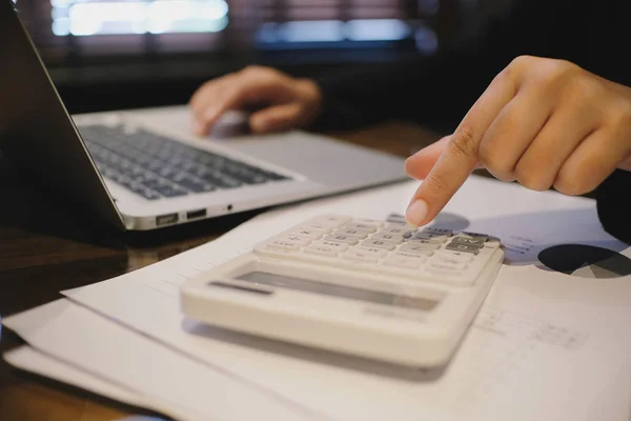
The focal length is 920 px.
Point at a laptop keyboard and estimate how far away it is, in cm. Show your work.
Location: (165, 163)
Endpoints: (87, 146), (287, 178)
Span in pixels = sqrt((287 - 87)^2 + (178 - 146)^2) = 203 px
Physical span: about 11.4 cm
Depth = focal length * physical span / span in pixels = 920 * 11.4 / 203 = 51.7 cm
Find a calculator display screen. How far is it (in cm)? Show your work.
Location: (338, 291)
Endpoints: (237, 278), (434, 305)
Span in pixels = sqrt((434 - 237)^2 + (305 - 278)^2) = 199 px
Physical span: about 7.7 cm
Depth = focal length * physical span / span in pixels = 920 * 7.7 / 199 = 35.6 cm
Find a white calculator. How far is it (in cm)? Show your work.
Location: (354, 287)
Endpoints: (181, 294), (490, 284)
Span in pixels = sqrt((490 - 181)^2 + (294 - 284)^2) = 309 px
Physical span: about 11.8 cm
Depth = focal length * physical span / span in pixels = 920 * 11.8 / 309 = 35.1 cm
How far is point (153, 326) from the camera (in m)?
0.353
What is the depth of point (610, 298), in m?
0.378
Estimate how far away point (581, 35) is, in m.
0.773
